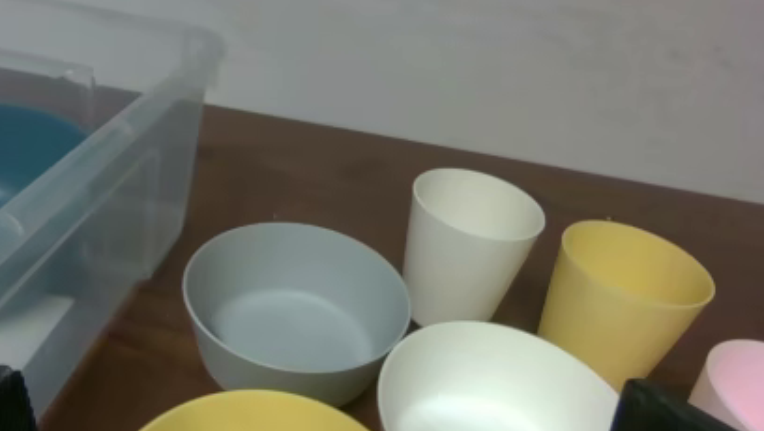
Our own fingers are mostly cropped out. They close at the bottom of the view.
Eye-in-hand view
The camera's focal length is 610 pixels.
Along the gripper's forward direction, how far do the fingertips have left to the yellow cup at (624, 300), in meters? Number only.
0.175

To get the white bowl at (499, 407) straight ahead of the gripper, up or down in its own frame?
down

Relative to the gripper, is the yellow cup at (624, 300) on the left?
no

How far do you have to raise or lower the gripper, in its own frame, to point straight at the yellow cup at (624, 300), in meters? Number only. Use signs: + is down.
0.093

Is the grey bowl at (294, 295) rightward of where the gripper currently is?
no

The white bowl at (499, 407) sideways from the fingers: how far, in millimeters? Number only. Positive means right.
97

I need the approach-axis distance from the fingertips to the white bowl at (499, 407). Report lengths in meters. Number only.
0.174

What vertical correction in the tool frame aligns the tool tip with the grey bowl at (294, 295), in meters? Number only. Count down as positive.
0.140

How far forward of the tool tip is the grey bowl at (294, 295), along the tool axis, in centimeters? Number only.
25.0

